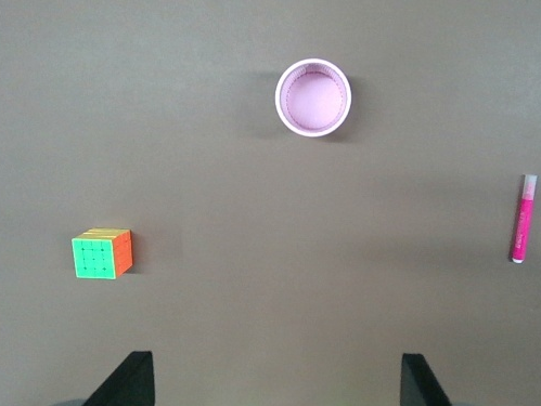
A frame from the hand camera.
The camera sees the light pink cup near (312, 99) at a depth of twenty-three inches.
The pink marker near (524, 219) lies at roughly twenty-three inches from the camera.
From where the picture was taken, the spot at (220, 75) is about twenty-four inches away.
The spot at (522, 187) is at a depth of twenty-three inches.
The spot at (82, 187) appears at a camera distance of twenty-six inches.
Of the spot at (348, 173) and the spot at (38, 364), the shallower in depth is the spot at (348, 173).
